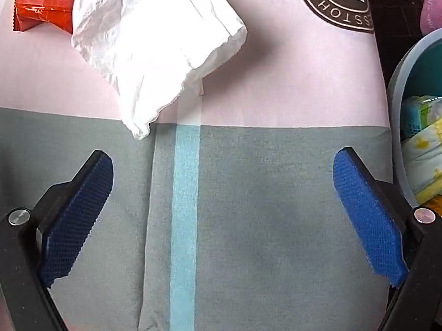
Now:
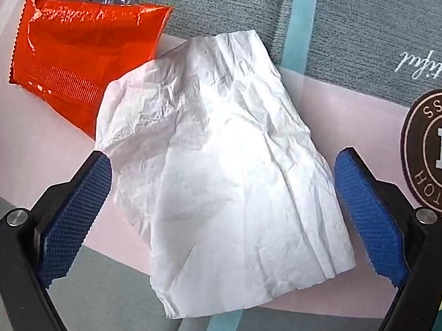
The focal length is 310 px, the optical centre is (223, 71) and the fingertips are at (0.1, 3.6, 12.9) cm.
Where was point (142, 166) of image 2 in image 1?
[106, 36]
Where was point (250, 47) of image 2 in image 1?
out of view
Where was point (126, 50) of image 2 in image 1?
out of view
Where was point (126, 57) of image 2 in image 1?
out of view
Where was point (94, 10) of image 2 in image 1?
out of view
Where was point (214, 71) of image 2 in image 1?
out of view
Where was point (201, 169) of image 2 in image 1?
[141, 19]
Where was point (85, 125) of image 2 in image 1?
[66, 24]
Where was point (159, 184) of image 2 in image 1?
[118, 43]
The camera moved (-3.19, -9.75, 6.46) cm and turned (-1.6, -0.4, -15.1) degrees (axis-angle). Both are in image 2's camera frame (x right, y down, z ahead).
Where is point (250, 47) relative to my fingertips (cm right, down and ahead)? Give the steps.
In image 1: out of view, so can't triangulate
Estimated depth ≈ 15.9 cm
Right of the camera = (x - centre x) · depth / focal length = (250 - 223) · 15.9 / 310 = 1.4 cm
Down from the camera = (y - centre y) · depth / focal length = (47 - 71) · 15.9 / 310 = -1.2 cm
From the fingertips = (right, down, depth) - fingertips = (1.4, -1.2, 15.9) - (0.1, 3.6, 12.9) = (1.3, -4.8, 3.0) cm
Between the fingers? no
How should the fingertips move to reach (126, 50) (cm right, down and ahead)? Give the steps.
In image 1: out of view, so can't triangulate
Estimated depth ≈ 14.0 cm
Right of the camera = (x - centre x) · depth / focal length = (126 - 223) · 14.0 / 310 = -4.4 cm
Down from the camera = (y - centre y) · depth / focal length = (50 - 71) · 14.0 / 310 = -0.9 cm
From the fingertips = (right, down, depth) - fingertips = (-4.4, -0.9, 14.0) - (0.1, 3.6, 12.9) = (-4.5, -4.5, 1.1) cm
Between the fingers? no
